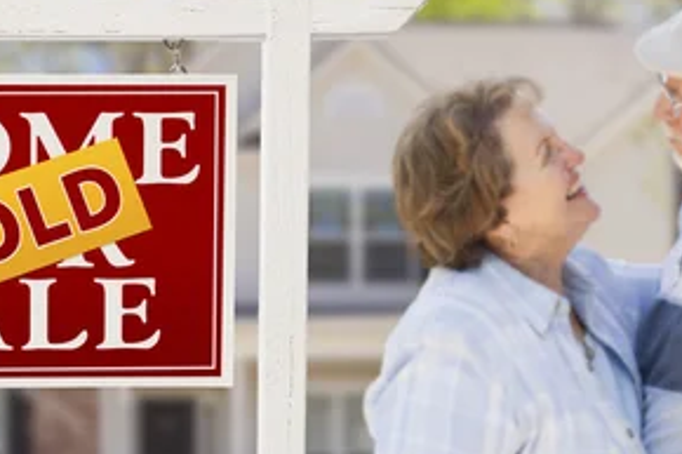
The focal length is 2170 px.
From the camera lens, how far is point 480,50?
921 inches

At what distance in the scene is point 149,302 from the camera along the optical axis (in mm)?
3651

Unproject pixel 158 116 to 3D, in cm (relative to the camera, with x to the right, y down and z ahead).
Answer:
(-30, -18, 363)

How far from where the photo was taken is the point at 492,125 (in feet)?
11.6

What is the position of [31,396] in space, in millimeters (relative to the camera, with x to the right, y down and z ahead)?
(-3456, 1892, 24260)

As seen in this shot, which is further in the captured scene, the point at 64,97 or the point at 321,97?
the point at 321,97

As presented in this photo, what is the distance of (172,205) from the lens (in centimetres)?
365

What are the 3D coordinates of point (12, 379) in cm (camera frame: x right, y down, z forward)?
(-54, 25, 361)

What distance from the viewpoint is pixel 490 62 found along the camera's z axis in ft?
76.3

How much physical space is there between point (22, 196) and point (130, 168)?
0.19 meters

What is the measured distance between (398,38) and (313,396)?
4.08 metres

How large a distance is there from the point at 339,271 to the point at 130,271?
65.3 ft

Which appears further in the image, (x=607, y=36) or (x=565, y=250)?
(x=607, y=36)

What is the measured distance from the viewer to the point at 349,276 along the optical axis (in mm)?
23575

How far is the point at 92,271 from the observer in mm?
3650

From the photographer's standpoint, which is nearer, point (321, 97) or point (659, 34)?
point (659, 34)

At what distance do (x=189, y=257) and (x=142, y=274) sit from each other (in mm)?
84

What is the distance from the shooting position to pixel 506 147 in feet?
11.6

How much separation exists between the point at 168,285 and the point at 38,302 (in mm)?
218

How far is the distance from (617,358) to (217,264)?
69 cm

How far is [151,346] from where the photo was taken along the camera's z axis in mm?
3652
